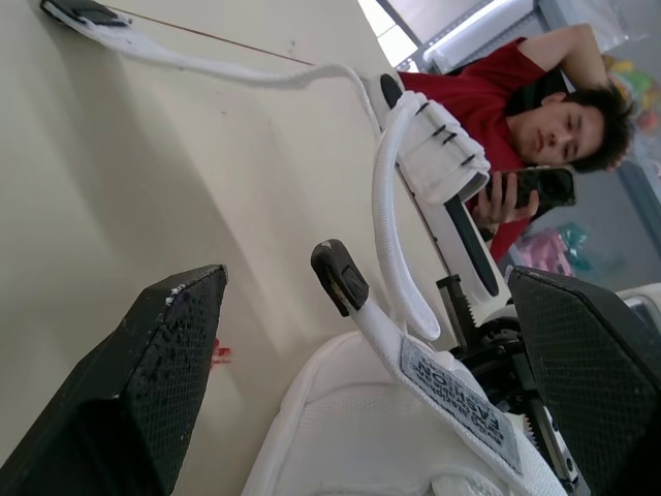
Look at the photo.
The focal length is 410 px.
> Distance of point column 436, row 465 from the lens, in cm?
About 9.6 centimetres
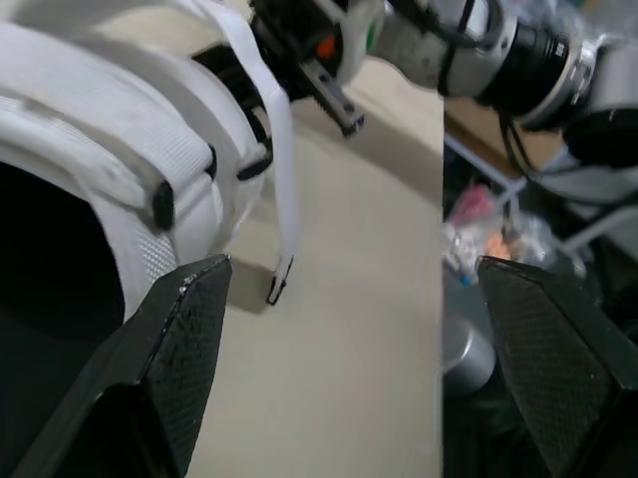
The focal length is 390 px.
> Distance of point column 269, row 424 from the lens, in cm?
About 14.6 centimetres
